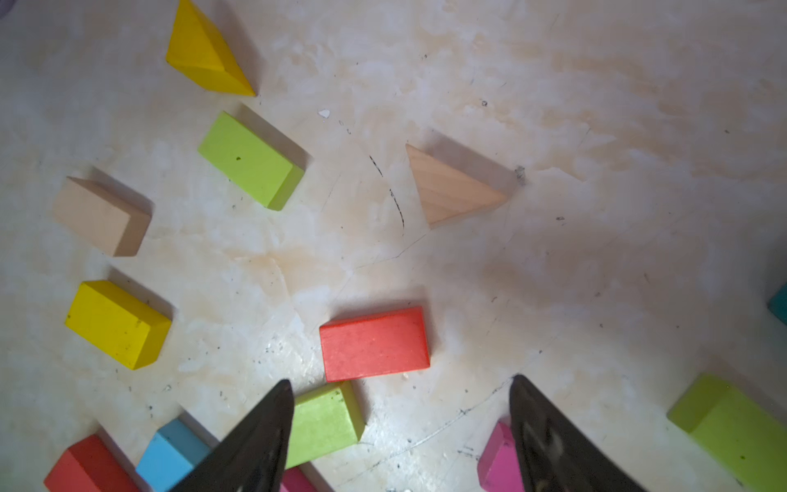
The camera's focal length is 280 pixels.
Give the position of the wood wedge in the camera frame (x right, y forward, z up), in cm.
(3.0, 13.5, 2.5)
